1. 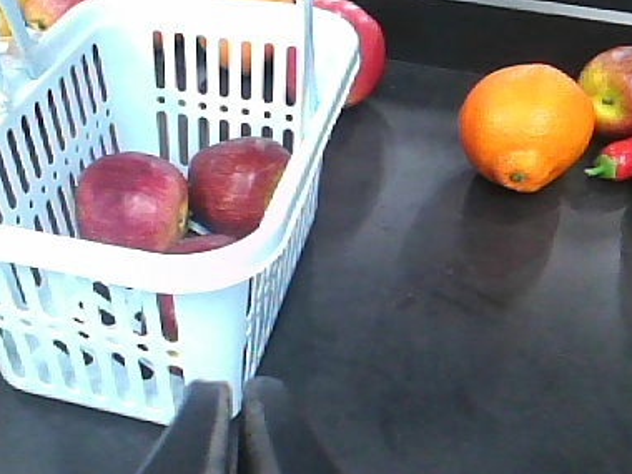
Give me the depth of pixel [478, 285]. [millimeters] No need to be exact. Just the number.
578

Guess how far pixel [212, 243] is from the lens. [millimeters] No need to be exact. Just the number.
487

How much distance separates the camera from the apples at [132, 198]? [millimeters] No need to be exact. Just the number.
525

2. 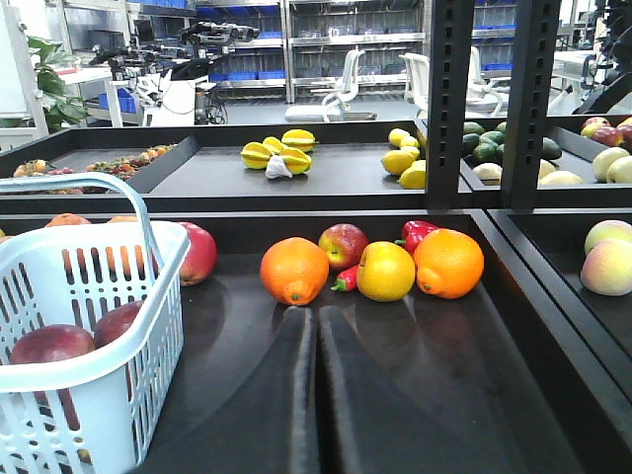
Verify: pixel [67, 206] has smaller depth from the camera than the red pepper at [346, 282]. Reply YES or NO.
NO

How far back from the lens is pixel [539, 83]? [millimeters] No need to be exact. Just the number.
749

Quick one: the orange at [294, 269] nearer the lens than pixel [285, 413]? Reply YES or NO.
NO

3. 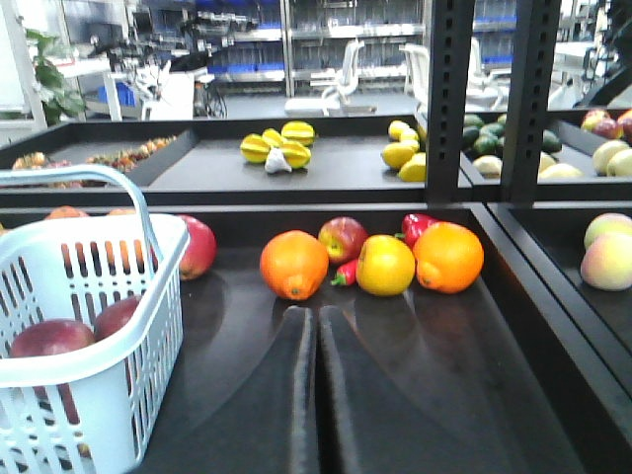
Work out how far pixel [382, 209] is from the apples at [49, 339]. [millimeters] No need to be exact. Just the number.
515

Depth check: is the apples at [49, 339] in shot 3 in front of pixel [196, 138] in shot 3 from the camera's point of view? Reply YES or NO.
YES

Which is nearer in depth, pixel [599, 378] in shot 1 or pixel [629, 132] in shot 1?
pixel [599, 378] in shot 1

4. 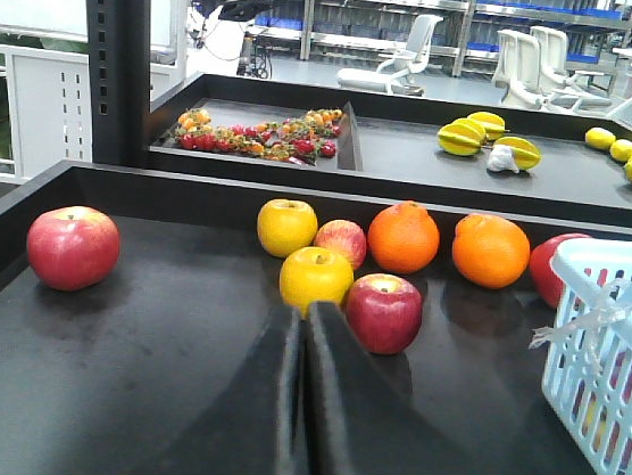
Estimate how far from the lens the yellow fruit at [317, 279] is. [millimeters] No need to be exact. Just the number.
605

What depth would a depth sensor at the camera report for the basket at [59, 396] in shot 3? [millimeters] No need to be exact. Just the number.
355

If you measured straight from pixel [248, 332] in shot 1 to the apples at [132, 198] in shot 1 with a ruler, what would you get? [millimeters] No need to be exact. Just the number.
142

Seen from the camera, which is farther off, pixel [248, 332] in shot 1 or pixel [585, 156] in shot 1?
pixel [585, 156] in shot 1

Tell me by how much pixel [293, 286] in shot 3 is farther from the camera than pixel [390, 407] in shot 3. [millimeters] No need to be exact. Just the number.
572

